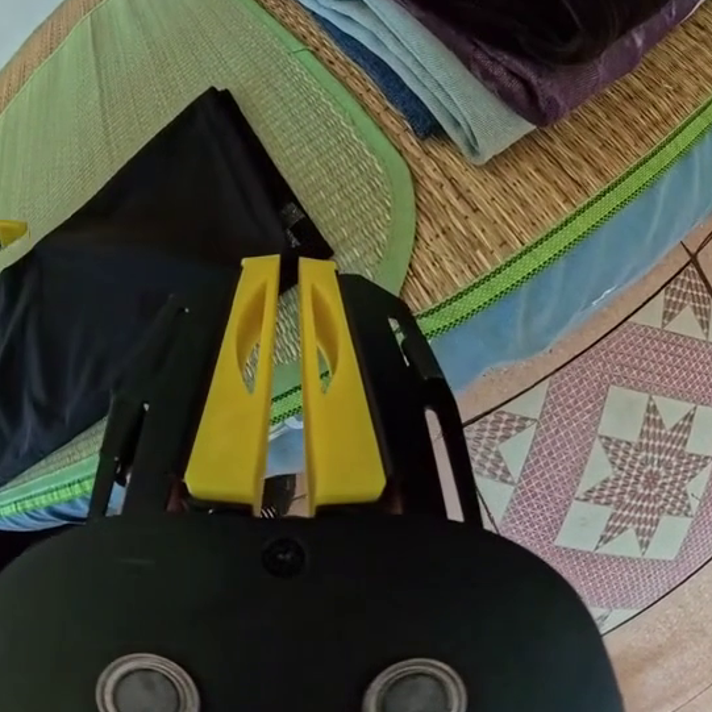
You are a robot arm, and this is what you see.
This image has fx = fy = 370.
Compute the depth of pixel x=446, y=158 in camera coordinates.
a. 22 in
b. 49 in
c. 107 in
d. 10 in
d
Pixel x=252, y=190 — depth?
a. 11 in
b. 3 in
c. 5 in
a
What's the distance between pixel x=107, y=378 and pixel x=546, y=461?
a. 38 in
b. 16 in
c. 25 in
a
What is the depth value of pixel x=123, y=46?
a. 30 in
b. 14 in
b
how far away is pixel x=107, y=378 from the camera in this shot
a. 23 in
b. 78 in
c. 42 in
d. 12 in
d
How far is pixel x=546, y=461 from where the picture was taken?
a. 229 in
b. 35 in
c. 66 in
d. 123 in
b
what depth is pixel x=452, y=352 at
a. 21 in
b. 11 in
b
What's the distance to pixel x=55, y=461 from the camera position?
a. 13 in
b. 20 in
a
